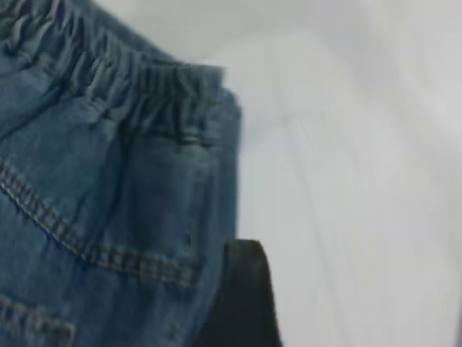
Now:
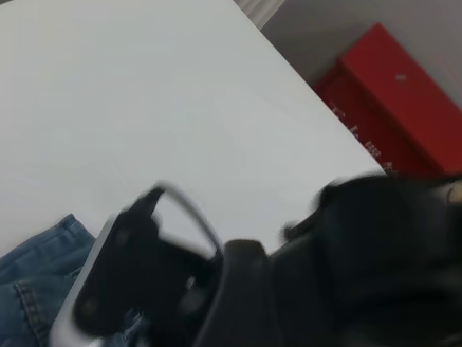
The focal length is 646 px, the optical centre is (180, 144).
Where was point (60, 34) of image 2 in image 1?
out of view
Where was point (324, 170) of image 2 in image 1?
[431, 30]
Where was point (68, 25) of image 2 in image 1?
out of view
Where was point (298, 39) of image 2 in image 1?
out of view
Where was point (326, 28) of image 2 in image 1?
out of view
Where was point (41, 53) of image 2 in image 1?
out of view
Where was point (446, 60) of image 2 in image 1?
out of view
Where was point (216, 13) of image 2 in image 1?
out of view
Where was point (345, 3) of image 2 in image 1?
out of view
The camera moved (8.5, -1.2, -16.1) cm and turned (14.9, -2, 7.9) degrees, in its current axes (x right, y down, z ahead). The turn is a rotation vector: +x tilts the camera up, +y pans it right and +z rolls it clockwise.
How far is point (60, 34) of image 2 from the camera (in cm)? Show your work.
Same point in image 1: out of view, so can't triangulate
Estimated depth ≈ 72.4 cm
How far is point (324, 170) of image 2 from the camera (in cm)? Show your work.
Same point in image 1: (431, 30)
Lens distortion: small
Without the rotation = (431, 30) rotated by (-14.9, 2, -7.9) degrees = (446, 164)
Disparity in x = 446 - 324 = 122 px
Pixels from centre = 446 - 180 = 266 px
Depth = (focal length * move right - pixels from centre * move ahead) / disparity = (646 * 8.5 - 266 * (-16.1)) / 122 = (5491 - (-4282.6)) / 122 = 9773.6 / 122 = 80.1 cm
